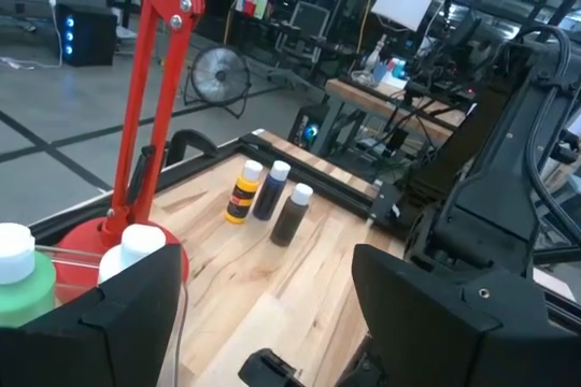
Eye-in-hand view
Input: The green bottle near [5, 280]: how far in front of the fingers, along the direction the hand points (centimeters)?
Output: 6.5 cm
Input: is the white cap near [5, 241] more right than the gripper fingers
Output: no
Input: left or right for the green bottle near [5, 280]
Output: left
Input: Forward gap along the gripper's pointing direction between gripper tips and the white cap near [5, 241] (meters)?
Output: 0.070 m
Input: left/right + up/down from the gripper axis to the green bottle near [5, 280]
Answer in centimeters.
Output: left: 14.0 cm; down: 5.2 cm
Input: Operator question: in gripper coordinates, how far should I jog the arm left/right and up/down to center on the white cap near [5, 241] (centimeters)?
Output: left: 13.9 cm; down: 3.1 cm
